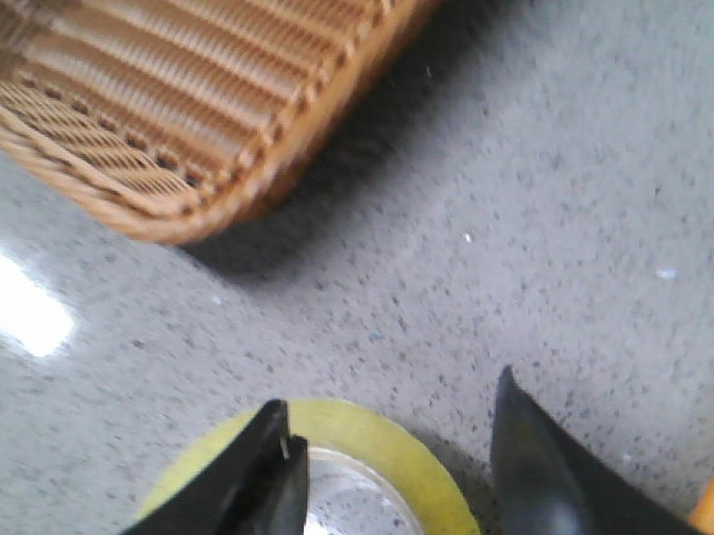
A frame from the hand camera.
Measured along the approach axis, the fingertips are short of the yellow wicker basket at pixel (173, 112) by 0.204 m.
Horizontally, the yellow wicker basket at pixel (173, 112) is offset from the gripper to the left.
